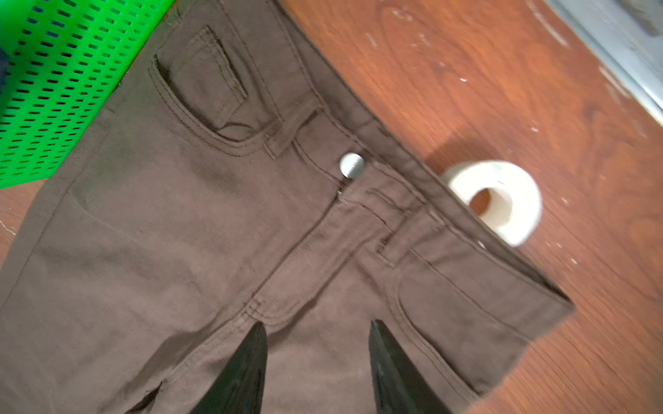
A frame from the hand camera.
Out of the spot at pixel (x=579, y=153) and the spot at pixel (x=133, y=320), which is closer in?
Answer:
the spot at pixel (x=579, y=153)
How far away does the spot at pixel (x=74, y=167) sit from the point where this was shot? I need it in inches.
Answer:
9.0 inches
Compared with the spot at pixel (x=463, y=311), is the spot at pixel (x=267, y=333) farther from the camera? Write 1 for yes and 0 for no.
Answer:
1
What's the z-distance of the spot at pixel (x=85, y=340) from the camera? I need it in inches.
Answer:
10.6 inches
